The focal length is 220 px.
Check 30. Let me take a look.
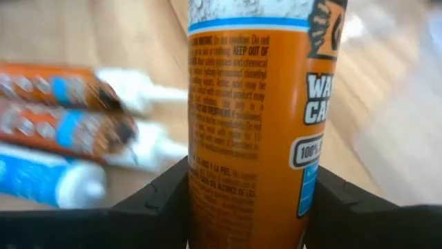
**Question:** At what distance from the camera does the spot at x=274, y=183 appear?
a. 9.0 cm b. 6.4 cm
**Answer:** b

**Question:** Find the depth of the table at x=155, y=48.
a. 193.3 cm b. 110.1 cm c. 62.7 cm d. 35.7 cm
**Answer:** d

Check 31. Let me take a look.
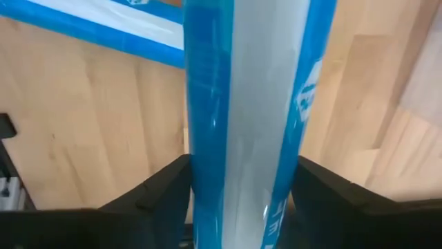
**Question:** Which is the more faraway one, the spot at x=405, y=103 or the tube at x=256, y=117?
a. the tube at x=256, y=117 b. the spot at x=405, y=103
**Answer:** b

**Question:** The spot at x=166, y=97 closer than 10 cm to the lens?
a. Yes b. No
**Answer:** b

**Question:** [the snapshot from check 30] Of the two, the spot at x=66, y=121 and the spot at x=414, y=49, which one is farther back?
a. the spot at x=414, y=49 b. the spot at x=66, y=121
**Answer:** a

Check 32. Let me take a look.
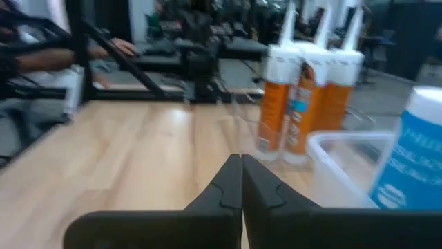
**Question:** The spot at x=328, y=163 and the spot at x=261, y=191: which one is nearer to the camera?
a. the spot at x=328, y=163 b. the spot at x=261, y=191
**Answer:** b

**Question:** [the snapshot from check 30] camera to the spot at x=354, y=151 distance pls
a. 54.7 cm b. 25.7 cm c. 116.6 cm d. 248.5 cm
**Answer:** b

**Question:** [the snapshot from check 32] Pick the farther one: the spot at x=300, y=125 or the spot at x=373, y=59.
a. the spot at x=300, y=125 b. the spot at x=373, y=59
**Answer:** b

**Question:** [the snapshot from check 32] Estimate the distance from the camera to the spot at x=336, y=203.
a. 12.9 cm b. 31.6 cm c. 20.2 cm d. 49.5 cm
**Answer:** c

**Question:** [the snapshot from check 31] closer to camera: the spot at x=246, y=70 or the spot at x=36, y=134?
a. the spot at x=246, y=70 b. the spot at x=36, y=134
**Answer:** a

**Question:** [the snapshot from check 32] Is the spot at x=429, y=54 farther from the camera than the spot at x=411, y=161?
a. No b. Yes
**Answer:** b

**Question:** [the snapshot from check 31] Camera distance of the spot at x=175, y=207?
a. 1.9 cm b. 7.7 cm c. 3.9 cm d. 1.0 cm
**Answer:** b

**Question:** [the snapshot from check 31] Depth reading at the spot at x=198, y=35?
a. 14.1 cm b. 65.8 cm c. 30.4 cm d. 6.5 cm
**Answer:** d

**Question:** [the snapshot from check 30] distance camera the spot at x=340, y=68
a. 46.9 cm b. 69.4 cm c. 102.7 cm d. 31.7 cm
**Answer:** d

